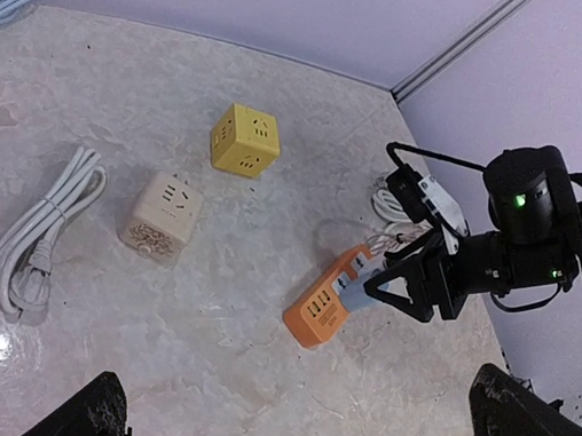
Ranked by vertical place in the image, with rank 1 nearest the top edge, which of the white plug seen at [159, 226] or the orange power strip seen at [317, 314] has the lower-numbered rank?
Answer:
the white plug
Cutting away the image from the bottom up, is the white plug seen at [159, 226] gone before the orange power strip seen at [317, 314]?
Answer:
no
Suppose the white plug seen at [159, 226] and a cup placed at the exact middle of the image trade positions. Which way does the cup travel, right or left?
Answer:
left
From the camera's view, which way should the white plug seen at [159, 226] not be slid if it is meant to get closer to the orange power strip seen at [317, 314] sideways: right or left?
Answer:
left
